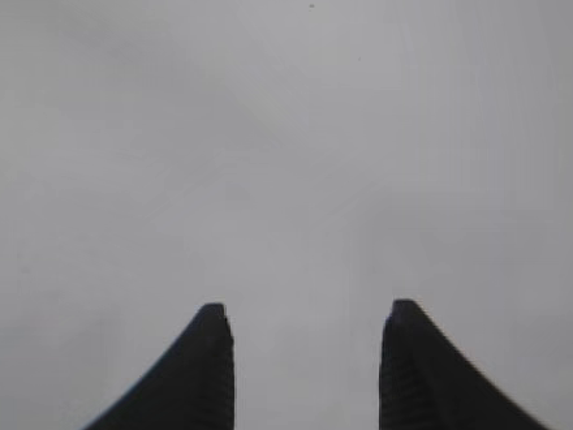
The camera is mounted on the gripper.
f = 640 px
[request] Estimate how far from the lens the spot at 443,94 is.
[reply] 33.2 centimeters
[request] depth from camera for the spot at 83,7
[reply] 29.5 centimeters
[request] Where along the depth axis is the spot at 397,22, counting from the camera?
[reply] 32.2 centimeters
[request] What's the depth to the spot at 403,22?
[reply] 32.3 centimeters
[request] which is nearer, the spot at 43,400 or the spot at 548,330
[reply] the spot at 43,400
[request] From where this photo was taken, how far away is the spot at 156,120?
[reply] 30.7 centimeters
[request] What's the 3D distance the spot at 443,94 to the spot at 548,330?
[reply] 14.9 centimeters
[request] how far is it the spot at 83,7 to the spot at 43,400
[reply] 18.6 centimeters
